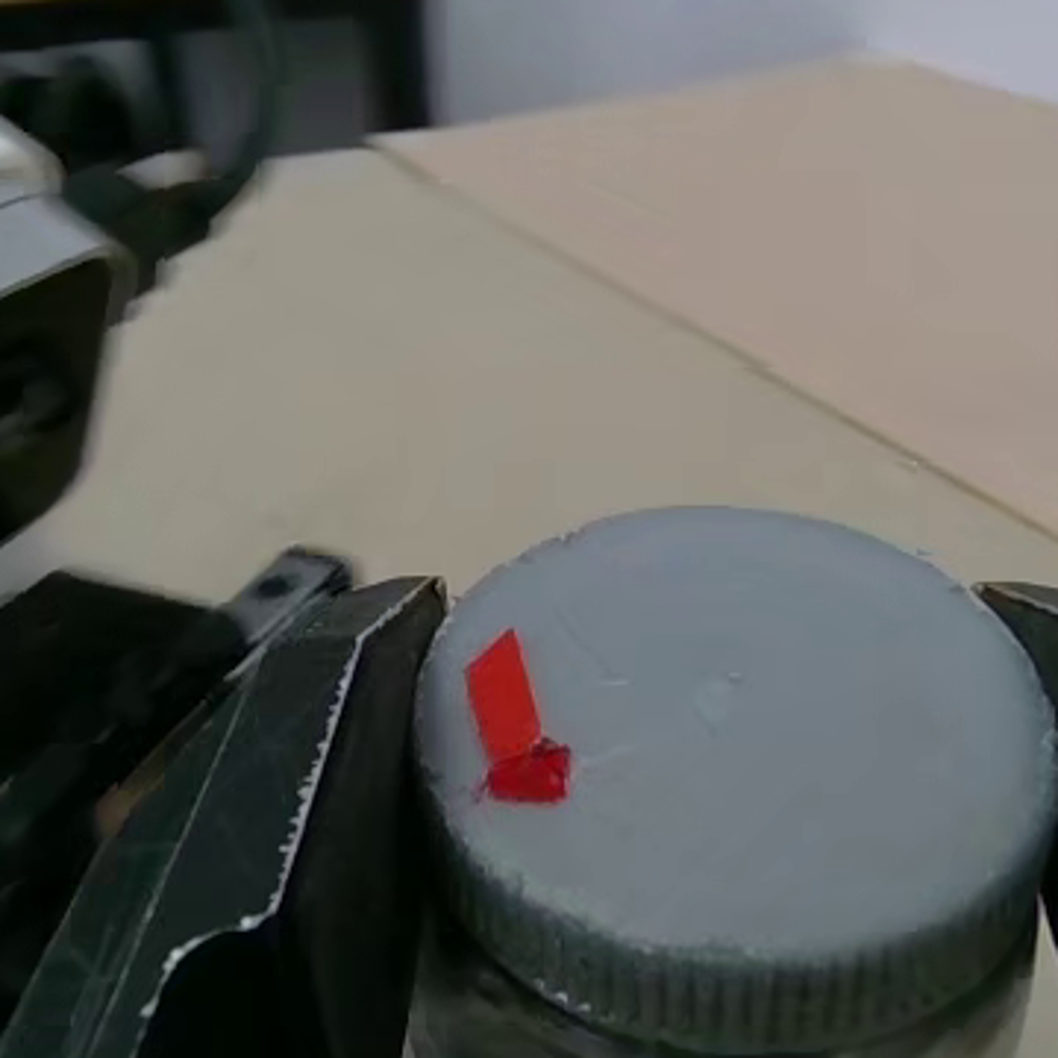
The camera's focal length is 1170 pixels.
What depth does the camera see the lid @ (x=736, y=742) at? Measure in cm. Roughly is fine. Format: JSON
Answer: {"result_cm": 8}
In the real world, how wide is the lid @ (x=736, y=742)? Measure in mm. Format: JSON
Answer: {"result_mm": 42}
